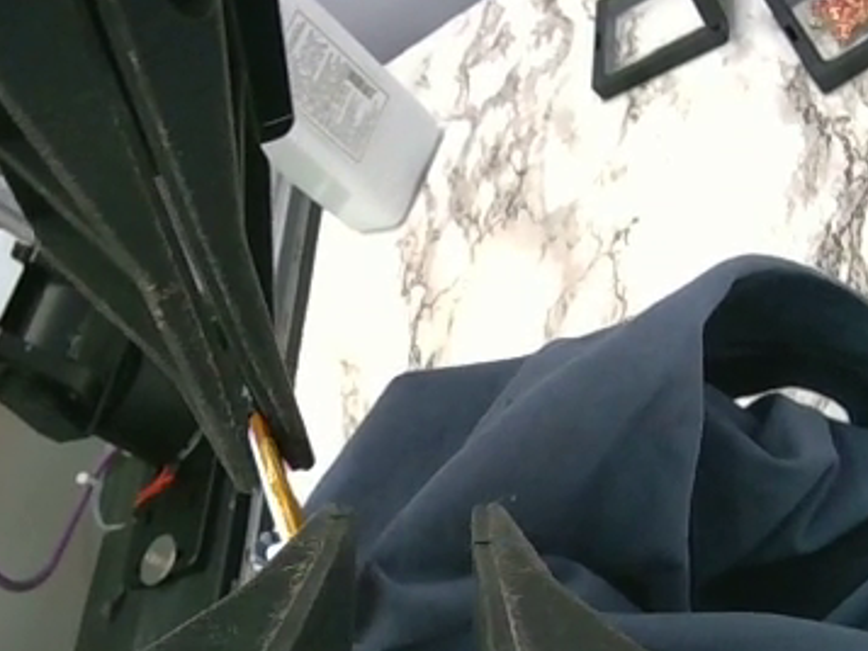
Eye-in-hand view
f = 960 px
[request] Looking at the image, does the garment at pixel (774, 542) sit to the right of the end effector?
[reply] Yes
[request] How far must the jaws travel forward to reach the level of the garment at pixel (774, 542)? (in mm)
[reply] Roughly 48 mm ahead of the tips.
